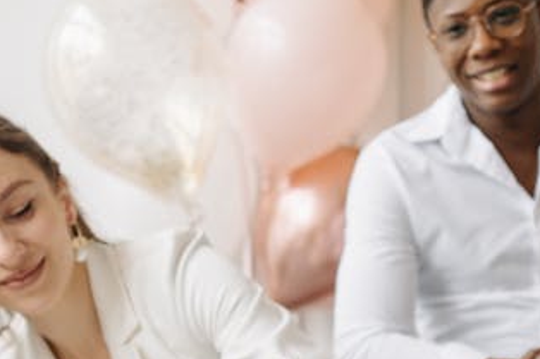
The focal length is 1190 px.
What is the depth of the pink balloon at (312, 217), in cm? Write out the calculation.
Edges: (322, 153), (296, 310)
Actual span: about 30.9 cm
Span in pixels = sqrt((322 - 296)^2 + (310 - 153)^2) = 159 px
Depth = focal length * actual span / span in pixels = 1190 * 30.9 / 159 = 231.3 cm
